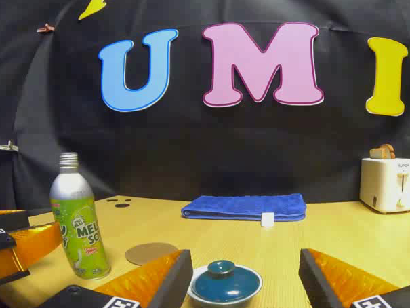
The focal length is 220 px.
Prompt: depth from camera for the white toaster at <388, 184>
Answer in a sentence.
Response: The white toaster at <388, 184> lies at roughly 16.5 inches from the camera.

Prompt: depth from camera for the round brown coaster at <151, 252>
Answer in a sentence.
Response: The round brown coaster at <151, 252> lies at roughly 14.4 inches from the camera.

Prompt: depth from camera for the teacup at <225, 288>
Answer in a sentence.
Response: The teacup at <225, 288> lies at roughly 6.3 inches from the camera.

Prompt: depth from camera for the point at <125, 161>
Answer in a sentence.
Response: The point at <125, 161> lies at roughly 32.9 inches from the camera.

